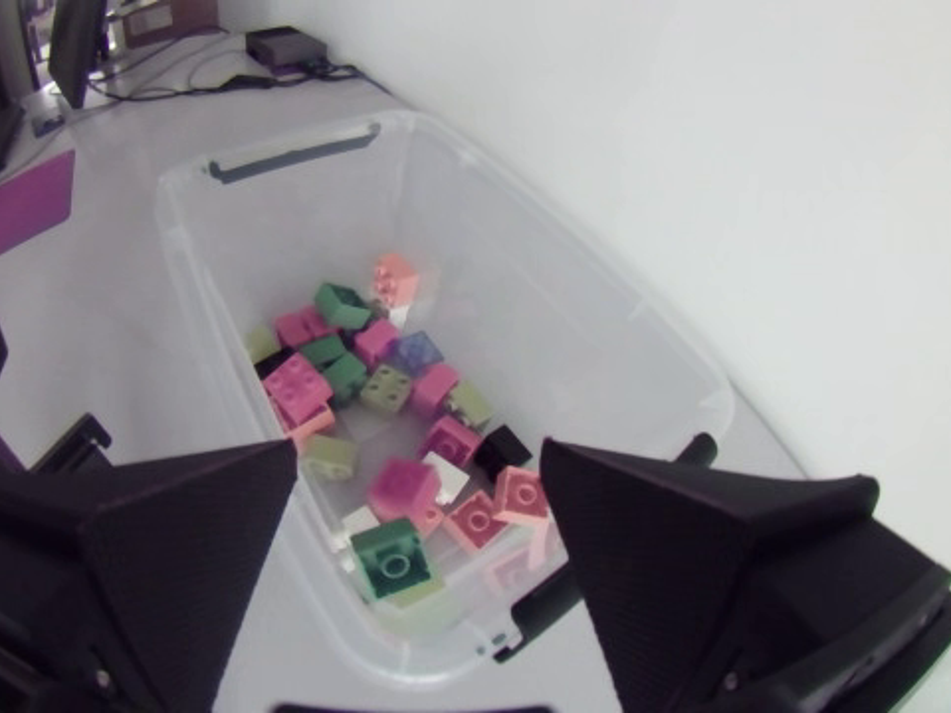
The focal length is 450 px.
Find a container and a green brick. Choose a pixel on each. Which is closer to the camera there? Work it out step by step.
Container: pixel (280, 210), depth ≈ 28.8 cm
Green brick: pixel (343, 307), depth ≈ 33.0 cm
Depths: 28.8 < 33.0
Closer: container
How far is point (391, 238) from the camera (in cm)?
35.4
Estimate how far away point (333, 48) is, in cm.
84.3
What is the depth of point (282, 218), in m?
0.292
